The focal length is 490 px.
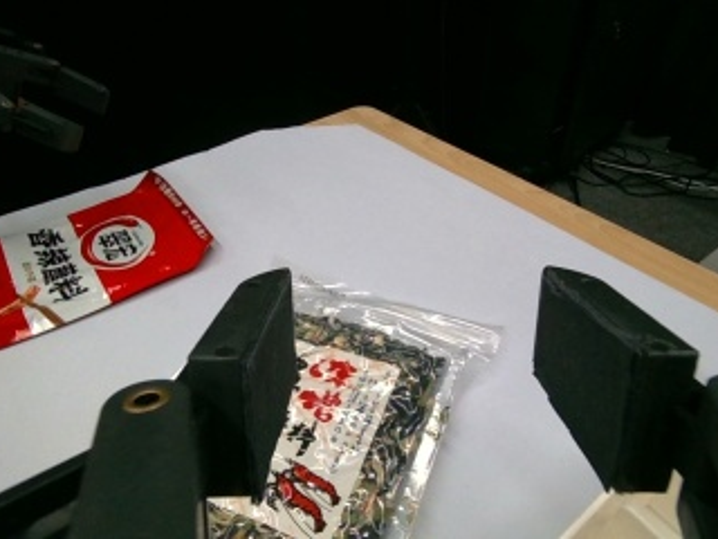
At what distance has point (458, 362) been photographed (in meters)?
0.329

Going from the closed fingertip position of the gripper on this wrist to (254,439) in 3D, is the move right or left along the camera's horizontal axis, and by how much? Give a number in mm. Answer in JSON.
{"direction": "left", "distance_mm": 27}

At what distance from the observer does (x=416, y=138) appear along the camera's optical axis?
2.138 ft

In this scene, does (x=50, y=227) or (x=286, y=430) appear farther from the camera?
(x=50, y=227)

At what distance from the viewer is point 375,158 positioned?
57.7cm

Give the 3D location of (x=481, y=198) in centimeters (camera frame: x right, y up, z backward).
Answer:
(12.7, 7.3, -50.2)

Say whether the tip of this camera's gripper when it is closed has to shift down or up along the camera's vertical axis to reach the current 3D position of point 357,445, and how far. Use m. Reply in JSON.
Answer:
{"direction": "down", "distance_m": 0.096}

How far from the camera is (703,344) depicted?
347 millimetres

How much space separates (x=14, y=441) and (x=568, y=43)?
1568 mm

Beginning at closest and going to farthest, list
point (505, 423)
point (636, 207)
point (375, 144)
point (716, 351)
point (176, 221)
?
point (505, 423) < point (716, 351) < point (176, 221) < point (375, 144) < point (636, 207)

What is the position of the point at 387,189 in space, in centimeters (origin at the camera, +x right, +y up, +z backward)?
(3.0, 8.5, -52.2)

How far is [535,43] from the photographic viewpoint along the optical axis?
1.443 m

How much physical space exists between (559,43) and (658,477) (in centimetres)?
160.1

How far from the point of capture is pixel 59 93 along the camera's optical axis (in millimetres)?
416

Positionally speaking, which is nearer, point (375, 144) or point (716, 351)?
point (716, 351)

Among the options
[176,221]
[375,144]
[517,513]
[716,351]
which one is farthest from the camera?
[375,144]

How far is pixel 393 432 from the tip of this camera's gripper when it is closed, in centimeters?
20.0

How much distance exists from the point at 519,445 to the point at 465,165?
1.251ft

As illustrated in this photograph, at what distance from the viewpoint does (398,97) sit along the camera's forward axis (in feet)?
5.456

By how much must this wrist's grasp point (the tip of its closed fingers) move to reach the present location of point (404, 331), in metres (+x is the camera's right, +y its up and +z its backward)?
(0.021, -0.038, -0.241)

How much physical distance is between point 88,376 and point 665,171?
2059 mm

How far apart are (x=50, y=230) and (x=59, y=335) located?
5.71 inches

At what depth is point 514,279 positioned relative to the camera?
1.341 feet

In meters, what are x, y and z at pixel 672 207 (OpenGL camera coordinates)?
(1.089, 0.215, -1.654)

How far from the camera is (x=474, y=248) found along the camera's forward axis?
0.442 metres

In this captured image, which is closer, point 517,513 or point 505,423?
point 517,513

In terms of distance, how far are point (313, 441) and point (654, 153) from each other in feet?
6.980
